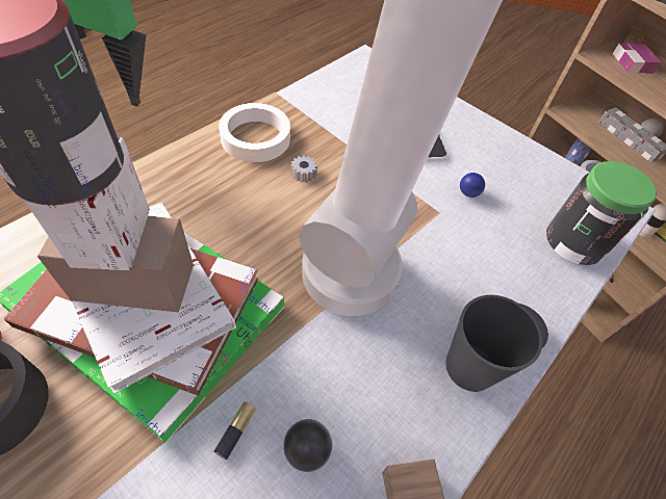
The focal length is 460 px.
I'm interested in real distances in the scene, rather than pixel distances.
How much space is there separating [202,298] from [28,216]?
280 mm

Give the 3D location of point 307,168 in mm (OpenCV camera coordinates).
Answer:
(-34, -108, 619)

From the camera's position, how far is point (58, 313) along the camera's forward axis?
1.459 feet

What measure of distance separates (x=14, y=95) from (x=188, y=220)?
34.2 centimetres

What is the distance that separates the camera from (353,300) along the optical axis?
486mm

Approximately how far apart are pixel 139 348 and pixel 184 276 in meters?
0.08

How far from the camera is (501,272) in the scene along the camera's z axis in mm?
564

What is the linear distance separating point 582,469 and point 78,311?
136.9 cm

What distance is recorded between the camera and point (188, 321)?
43.3 cm

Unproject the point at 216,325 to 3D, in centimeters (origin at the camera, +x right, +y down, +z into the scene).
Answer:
(-10.9, 7.2, 43.2)

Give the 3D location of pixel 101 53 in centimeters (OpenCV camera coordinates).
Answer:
(-111.9, -94.8, 223.1)

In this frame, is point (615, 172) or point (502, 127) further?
point (502, 127)

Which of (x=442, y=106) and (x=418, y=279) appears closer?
(x=442, y=106)

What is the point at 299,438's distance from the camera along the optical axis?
1.292 ft

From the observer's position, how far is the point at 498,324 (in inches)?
18.21

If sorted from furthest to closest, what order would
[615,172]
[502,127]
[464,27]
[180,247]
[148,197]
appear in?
1. [502,127]
2. [148,197]
3. [615,172]
4. [180,247]
5. [464,27]

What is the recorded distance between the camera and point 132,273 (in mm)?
386

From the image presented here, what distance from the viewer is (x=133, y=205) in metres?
0.37

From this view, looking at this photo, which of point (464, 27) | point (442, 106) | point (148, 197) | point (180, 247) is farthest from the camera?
point (148, 197)

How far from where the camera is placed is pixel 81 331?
436 millimetres

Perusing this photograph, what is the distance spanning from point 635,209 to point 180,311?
0.48m

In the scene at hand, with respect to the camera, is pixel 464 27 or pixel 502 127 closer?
pixel 464 27

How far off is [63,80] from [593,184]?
19.84 inches
